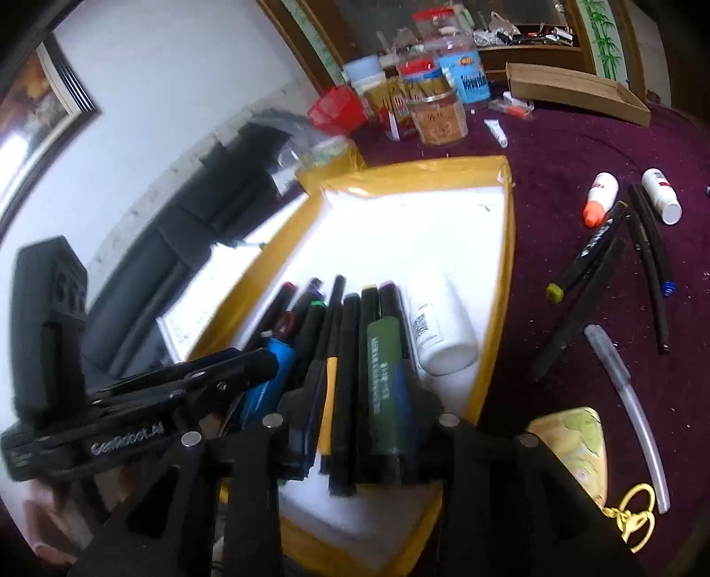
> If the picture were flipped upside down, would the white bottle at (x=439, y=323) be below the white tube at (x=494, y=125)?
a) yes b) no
b)
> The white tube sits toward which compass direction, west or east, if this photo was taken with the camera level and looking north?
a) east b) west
a)
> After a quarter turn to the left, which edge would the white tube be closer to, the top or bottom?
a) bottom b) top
b)
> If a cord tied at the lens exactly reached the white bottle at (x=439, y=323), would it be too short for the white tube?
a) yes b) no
a)
